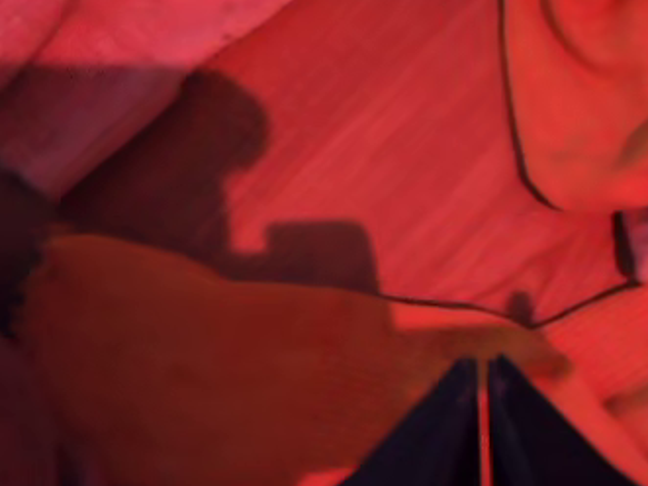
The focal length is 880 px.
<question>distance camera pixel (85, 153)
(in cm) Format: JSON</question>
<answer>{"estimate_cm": 27.3}</answer>
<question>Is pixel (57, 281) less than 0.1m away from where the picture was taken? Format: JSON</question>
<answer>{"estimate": false}</answer>
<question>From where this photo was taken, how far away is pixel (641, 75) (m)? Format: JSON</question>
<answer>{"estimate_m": 0.277}</answer>
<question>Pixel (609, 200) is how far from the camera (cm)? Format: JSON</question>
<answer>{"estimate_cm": 26.7}</answer>
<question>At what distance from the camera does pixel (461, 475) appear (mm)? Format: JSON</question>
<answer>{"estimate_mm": 103}</answer>
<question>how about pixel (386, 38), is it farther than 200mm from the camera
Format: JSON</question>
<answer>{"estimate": true}</answer>
